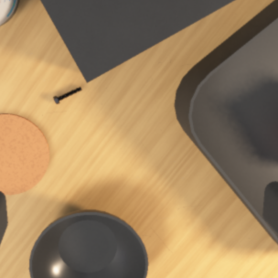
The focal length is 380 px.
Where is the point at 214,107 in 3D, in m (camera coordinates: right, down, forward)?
(0.078, -0.034, 0.412)

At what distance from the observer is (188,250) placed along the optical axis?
46.0 cm

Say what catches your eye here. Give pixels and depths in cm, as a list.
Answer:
- bowl (88, 263): 44.1 cm
- coaster (6, 154): 38.9 cm
- bolt (66, 95): 38.0 cm

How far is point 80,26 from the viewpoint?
0.307 metres

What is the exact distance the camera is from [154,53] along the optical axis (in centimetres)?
38.8

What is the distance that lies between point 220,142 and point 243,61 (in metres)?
0.087

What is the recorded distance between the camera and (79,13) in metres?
0.304

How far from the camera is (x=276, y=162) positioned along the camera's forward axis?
0.441m

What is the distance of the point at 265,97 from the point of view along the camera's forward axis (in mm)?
417

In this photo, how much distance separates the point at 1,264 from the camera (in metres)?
0.429

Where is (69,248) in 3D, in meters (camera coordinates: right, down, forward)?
(-0.079, 0.124, 0.432)

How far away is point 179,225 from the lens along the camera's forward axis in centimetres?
44.9
